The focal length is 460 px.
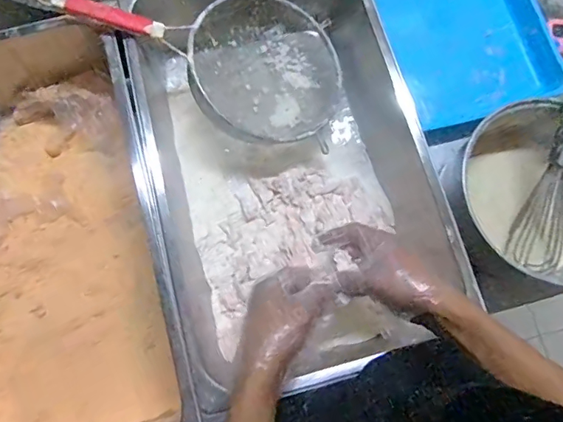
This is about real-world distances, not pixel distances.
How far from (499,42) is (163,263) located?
62.9 cm

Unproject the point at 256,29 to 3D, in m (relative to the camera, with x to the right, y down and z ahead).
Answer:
(-0.040, -0.285, 0.692)

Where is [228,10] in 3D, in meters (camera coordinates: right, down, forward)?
(-0.082, -0.306, 0.670)

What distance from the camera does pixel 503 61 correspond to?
739mm

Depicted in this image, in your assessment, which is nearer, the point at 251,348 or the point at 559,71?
the point at 251,348

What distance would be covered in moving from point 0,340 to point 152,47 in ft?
1.465

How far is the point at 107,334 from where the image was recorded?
620 millimetres

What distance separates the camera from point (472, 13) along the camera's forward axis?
751mm

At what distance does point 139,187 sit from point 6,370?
30.3 centimetres

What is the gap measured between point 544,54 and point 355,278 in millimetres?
507

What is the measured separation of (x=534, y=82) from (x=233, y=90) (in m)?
0.475

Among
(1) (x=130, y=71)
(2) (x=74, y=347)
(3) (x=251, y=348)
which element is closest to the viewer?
(3) (x=251, y=348)

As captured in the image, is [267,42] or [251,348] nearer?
[251,348]

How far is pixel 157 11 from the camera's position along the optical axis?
26.39 inches

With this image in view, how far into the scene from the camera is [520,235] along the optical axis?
2.167 feet

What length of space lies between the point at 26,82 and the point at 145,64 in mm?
169

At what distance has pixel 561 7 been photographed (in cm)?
74.9

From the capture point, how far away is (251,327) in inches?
18.36

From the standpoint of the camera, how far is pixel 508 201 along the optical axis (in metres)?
0.718

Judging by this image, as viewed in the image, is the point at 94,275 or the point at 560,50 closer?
the point at 94,275

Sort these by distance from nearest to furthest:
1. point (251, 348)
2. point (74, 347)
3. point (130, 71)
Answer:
point (251, 348), point (130, 71), point (74, 347)

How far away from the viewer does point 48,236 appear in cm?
62.7

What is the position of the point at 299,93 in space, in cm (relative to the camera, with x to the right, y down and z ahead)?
(2.8, -18.7, 71.2)
